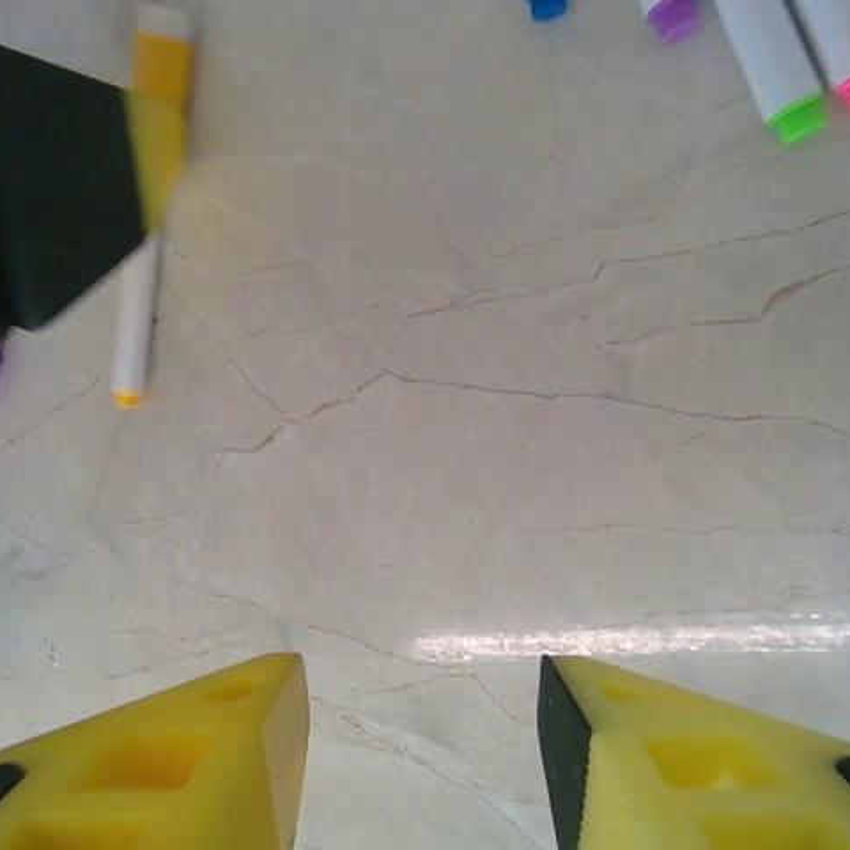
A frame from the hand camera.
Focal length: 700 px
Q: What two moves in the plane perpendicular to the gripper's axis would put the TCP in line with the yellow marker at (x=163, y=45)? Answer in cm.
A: 6.9 cm to the left and 8.3 cm up.
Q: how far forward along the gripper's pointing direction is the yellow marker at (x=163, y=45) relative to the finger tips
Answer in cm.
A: 14.4 cm.
